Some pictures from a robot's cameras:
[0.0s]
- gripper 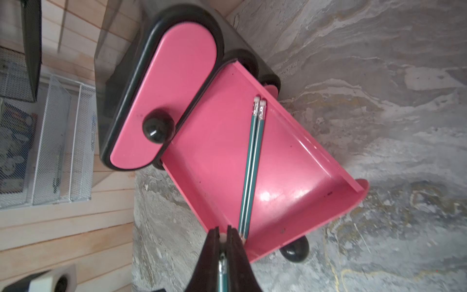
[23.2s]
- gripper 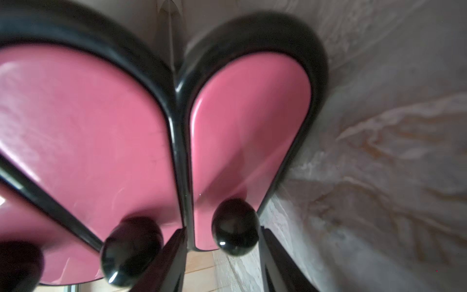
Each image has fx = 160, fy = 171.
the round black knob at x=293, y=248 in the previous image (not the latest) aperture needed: 26 millimetres
